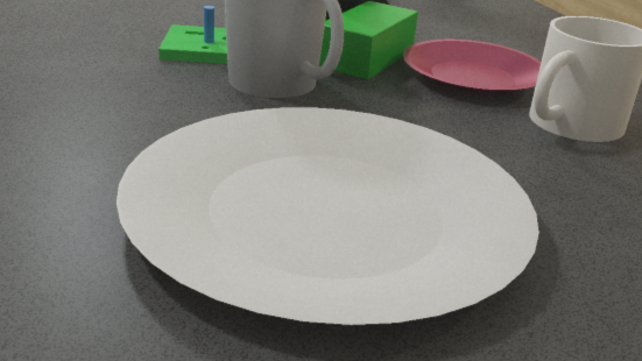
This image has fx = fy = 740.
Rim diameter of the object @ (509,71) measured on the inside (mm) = 123
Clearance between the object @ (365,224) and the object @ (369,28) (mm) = 115
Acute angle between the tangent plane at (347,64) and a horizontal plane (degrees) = 90
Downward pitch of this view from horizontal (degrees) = 29
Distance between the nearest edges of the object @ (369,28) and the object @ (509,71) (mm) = 8
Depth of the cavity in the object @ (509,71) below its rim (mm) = 13
